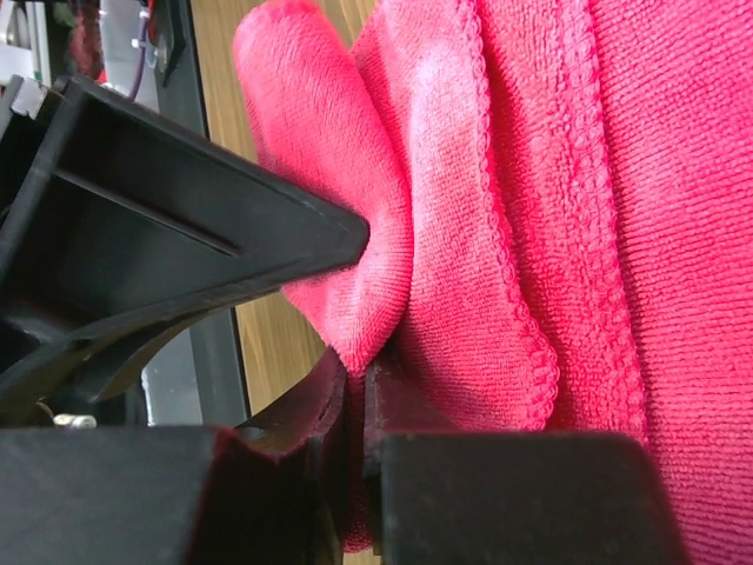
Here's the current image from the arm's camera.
### Relative to where the hand is now, is the pink towel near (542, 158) left or right?
right

